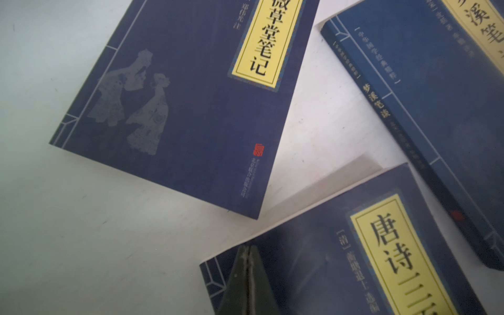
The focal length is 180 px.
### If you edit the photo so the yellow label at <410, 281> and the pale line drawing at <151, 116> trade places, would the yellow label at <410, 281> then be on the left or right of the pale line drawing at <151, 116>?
left

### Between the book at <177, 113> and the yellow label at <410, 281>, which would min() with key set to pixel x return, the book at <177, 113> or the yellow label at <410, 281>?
the book

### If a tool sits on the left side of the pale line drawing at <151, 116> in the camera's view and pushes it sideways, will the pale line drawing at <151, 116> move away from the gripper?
no

